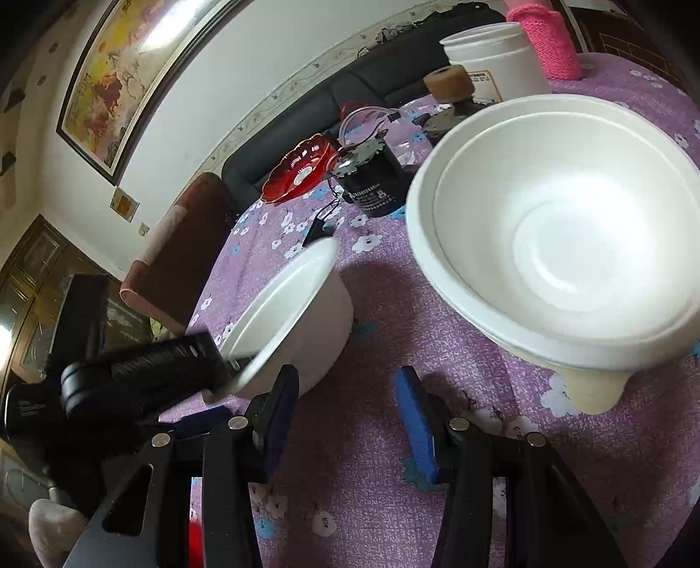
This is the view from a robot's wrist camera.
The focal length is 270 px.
how far away is the surface at [258, 82] from the camera in this shot
Report lengths in mm. 1064
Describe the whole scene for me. A table with a purple flowered cloth holds white bowls, with a black container, a red dish and a white tub farther back. Black gripper fingers reach in from the bottom, and another black gripper is at the left by one of the bowls. Behind the table are a dark sofa and a light wall with a framed picture.
What's the depth of the surface at [442, 128] in this frame? Report lengths in mm. 156
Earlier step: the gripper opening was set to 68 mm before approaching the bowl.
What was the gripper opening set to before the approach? 68 mm
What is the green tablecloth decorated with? The tablecloth is purple, with flowers on it.
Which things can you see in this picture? There are white bowls, a black container, a red dish, a white tub, a pink object, a flowered tablecloth, a dark sofa, a framed picture and black grippers.
Relative to the camera, is the black jar located at [372, 184] nearer than the surface at [280, 89]? Yes or no? Yes
